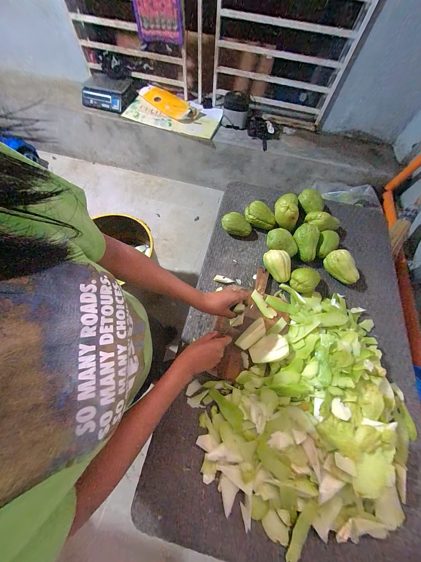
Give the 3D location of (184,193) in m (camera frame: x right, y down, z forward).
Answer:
(-0.238, -0.786, 1.662)

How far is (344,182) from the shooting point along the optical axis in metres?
1.459

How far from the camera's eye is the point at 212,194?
171.8cm

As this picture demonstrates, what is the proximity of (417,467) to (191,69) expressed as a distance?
257.8 centimetres

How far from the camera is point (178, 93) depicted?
1.526 meters

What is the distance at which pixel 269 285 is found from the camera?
26.95 inches

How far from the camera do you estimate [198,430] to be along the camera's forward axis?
0.498 m

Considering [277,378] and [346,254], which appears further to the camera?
[346,254]

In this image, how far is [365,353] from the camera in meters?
0.513

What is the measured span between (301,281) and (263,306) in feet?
0.494

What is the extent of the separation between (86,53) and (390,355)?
2623 mm

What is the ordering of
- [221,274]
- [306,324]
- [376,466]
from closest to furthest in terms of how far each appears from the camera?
1. [376,466]
2. [306,324]
3. [221,274]

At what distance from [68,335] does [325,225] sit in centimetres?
83.0

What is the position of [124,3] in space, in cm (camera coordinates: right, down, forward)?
(-52.1, -168.4, 111.7)

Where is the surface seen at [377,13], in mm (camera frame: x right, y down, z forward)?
(866, -1383, 953)

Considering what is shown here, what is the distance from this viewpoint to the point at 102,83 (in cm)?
144.2

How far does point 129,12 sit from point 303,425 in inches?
89.11

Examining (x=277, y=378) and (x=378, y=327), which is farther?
(x=378, y=327)

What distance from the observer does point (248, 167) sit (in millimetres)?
1500

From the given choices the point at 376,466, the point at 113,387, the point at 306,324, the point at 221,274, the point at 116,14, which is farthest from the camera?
the point at 116,14

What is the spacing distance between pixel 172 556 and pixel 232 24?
284.7cm

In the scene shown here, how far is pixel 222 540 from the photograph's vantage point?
413mm

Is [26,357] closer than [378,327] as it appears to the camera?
Yes
